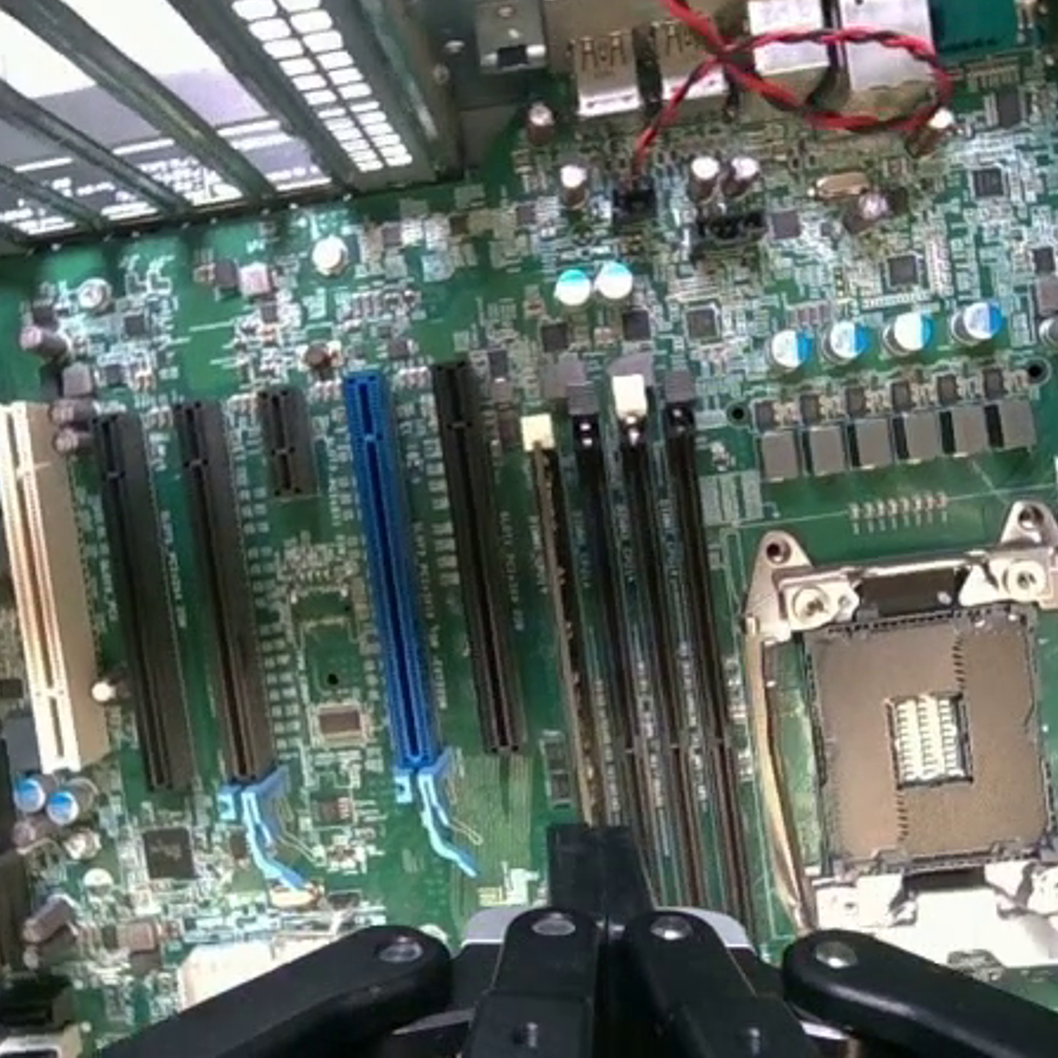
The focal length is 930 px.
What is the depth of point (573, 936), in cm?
9.8
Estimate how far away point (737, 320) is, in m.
0.214
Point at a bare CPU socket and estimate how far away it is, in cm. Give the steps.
Location: (936, 739)
Endpoints: (916, 620), (944, 865)
Apparent size = sqrt((944 - 916)**2 + (865 - 620)**2) = 247 px
Physical size ~ 5.7 cm
Depth = focal length * physical size / apparent size = 930 * 5.7 / 247 = 21.5 cm
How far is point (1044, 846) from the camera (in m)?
0.209
